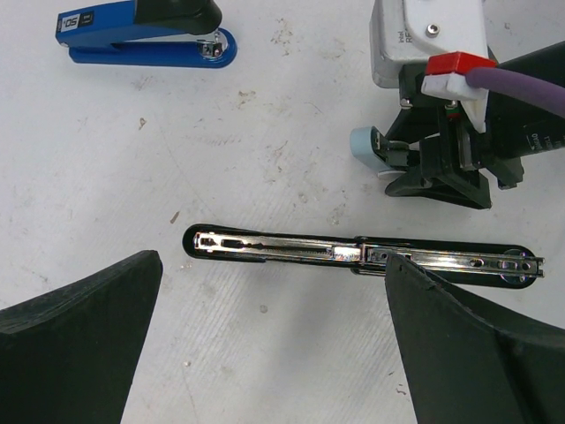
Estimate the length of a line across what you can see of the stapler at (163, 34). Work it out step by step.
Actual size ≈ 14.8 cm
Edges: (56, 34), (230, 34)
Apparent size = 230 - 56 = 174 px
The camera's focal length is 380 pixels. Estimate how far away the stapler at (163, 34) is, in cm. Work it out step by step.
Distance = focal length · actual size / apparent size = 380 · 14.8 / 174 = 32.3 cm
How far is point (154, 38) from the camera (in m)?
0.342
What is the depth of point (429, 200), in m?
0.330
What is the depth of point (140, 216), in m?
0.335
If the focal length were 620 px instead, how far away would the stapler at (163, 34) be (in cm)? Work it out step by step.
Distance = focal length · actual size / apparent size = 620 · 14.8 / 174 = 52.7 cm
